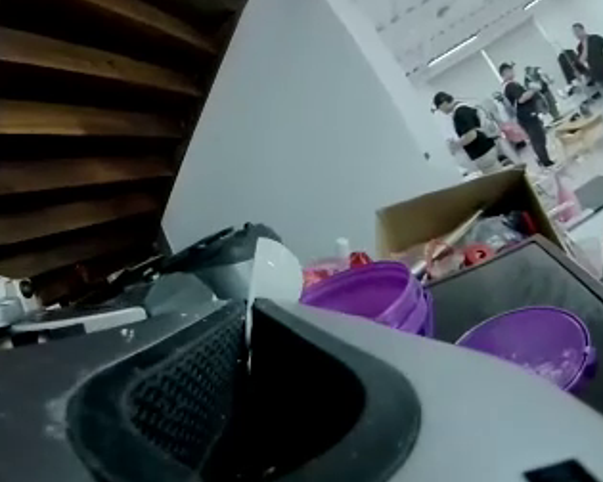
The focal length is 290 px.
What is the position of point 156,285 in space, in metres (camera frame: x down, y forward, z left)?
(0.121, 0.650, 0.340)

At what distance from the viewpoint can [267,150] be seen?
1.560 metres

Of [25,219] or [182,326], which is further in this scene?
[25,219]

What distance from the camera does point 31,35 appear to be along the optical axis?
1.874ft

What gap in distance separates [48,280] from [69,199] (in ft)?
1.762

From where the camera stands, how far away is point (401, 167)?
143.7 centimetres

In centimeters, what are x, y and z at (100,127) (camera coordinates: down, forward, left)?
(-48.9, 105.8, 93.1)

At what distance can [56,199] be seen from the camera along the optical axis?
3.849 ft

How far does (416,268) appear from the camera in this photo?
0.865m

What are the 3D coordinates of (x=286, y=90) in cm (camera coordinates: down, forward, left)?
(-81.7, 143.7, 6.5)

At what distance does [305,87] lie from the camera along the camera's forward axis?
4.632 feet

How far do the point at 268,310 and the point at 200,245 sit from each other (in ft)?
4.003

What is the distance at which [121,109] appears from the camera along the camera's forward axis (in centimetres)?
117.8

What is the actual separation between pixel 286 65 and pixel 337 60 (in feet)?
0.958

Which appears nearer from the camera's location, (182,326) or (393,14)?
(182,326)

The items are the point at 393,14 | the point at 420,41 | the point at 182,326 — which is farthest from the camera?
the point at 420,41

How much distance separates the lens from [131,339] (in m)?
0.072

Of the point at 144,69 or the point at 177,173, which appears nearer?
the point at 144,69

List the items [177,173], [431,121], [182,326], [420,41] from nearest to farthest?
[182,326], [177,173], [431,121], [420,41]

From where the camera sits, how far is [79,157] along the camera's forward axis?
44.76 inches

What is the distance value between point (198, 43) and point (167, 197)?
1061mm

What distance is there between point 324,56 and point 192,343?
1.619m

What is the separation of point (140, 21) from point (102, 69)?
10.82 inches
